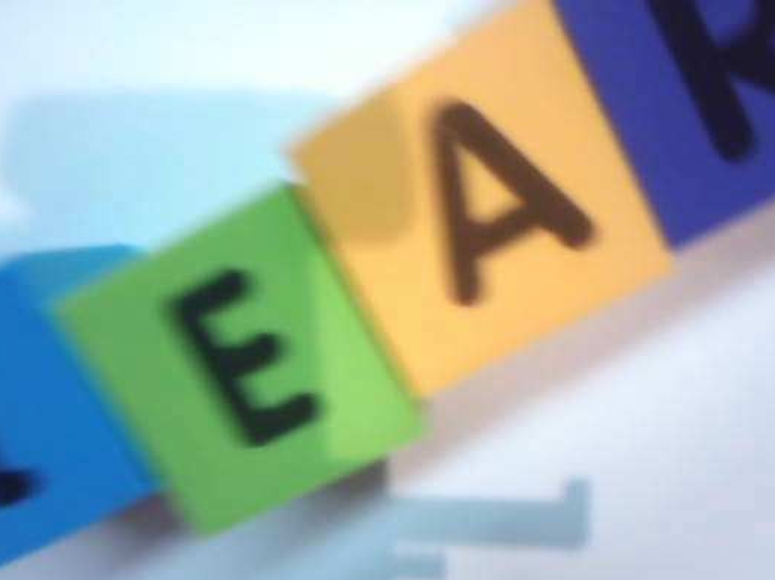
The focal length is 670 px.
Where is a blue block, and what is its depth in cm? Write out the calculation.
Location: (15, 456)
Edges: (6, 262), (33, 549)
Apparent span = √((33 − 6)² + (549 − 262)²) = 288 px
Real span ≈ 5.5 cm
Depth = focal length × real span / apparent span = 670 × 5.5 / 288 = 12.8 cm
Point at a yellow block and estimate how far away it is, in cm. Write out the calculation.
Location: (504, 95)
Edges: (342, 266), (611, 128)
Apparent span = √((611 − 342)² + (266 − 128)²) = 302 px
Real span ≈ 5.0 cm
Depth = focal length × real span / apparent span = 670 × 5.0 / 302 = 11.1 cm
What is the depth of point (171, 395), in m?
0.123
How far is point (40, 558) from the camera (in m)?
0.192
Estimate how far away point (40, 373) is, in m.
0.124
